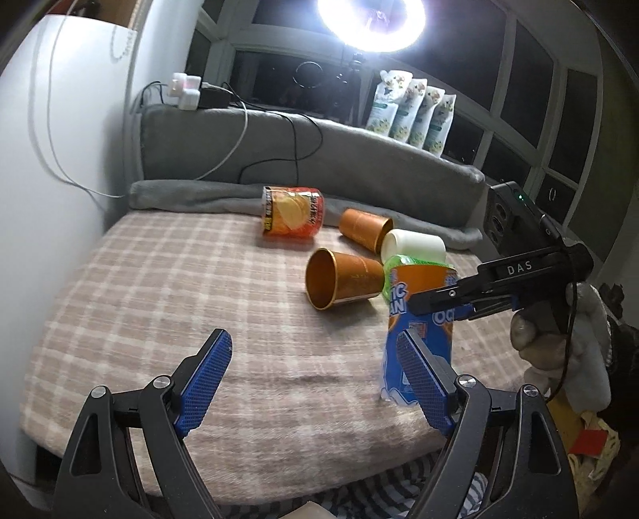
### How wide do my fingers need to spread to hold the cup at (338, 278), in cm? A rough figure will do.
6

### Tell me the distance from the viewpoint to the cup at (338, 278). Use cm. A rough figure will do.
26

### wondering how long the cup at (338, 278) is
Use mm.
98

